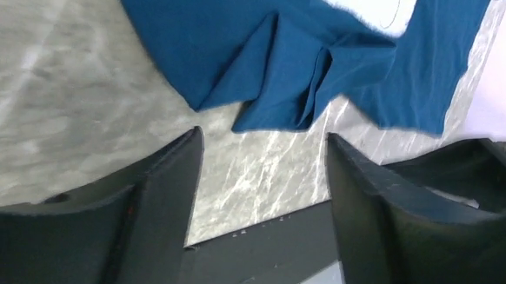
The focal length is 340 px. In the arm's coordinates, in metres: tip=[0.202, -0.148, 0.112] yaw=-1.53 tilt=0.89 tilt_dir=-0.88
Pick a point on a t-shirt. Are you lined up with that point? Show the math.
T-shirt: pixel (281, 0)
Going straight down, the gripper lands at: (156, 80)
Offset right in the picture ≈ 0.101 m
Offset up in the picture ≈ 0.043 m
Picture right, in the arm's axes = (cos(yaw), sin(yaw)) = (cos(-1.53), sin(-1.53)) = (0.041, -0.999)
Picture up, in the arm's axes = (-sin(yaw), cos(yaw)) = (0.999, 0.041)
Move = offset right · picture right + offset up · picture up = 0.101 · (0.041, -0.999) + 0.043 · (0.999, 0.041) = (0.047, -0.099) m
Goal = tip + move = (0.202, -0.148) + (0.047, -0.099) = (0.249, -0.247) m
Length of the move = √(0.047² + (-0.099)²) = 0.110 m
Lined up (within 0.02 m)? 0.110 ≥ 0.02, so no
